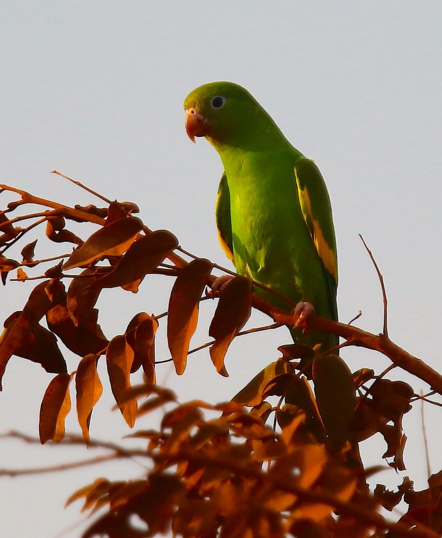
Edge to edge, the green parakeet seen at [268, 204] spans 6.2 centimeters.
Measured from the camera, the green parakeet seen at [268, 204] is 57.7 centimeters away.
